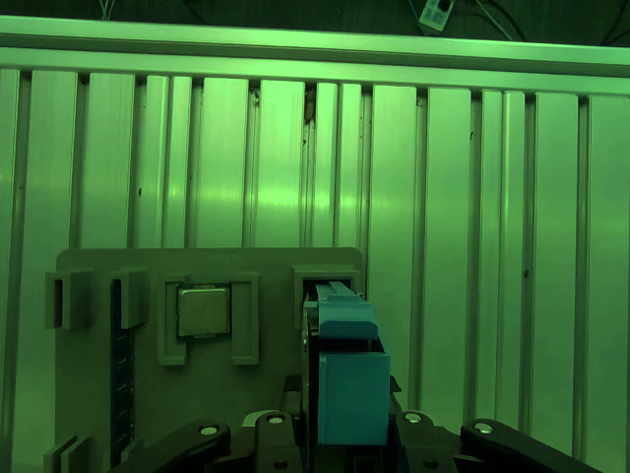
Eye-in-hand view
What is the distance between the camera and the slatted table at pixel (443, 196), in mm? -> 279 mm.
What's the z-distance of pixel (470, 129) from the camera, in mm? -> 284 mm.
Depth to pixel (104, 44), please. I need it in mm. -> 275 mm.
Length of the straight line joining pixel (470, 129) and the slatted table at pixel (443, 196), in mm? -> 54 mm.
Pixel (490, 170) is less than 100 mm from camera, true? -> No.
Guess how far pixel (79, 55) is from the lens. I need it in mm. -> 273 mm.
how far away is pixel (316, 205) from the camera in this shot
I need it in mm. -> 275 mm.
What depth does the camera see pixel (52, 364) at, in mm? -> 266 mm.
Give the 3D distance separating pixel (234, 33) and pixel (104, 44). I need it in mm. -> 93 mm.
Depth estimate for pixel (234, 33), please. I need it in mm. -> 276 mm.
